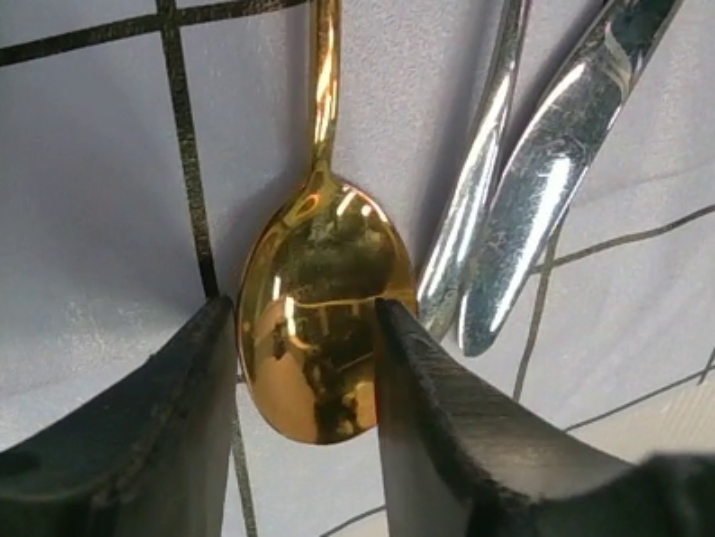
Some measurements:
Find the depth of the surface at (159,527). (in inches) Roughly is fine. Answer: 3
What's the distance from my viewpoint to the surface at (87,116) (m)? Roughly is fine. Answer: 0.11
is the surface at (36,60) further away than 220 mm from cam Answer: no
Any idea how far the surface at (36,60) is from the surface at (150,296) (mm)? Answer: 51
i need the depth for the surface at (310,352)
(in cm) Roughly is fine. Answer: 15
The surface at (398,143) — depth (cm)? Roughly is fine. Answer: 14
